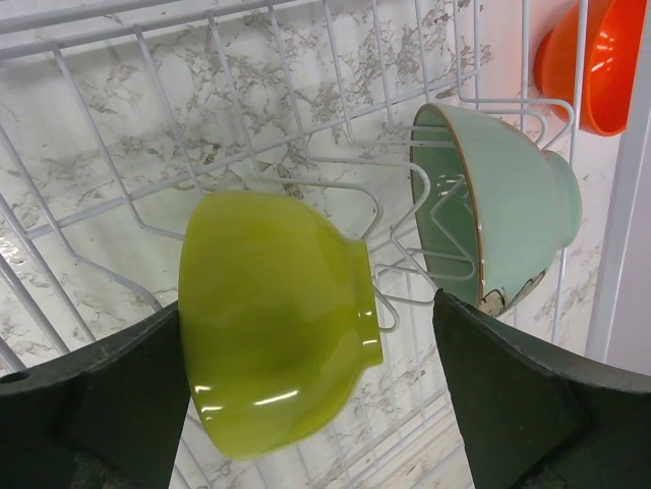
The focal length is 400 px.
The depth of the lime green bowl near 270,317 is one hundred twenty-five millimetres.
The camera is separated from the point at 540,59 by three hundred eleven millimetres.
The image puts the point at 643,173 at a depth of four hundred thirty-eight millimetres.
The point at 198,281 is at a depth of one hundred twenty-four millimetres.
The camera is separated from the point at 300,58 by two hundred nineteen millimetres.
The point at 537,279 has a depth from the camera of one hundred seventy-nine millimetres.
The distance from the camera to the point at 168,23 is one hundred eighty-one millimetres.
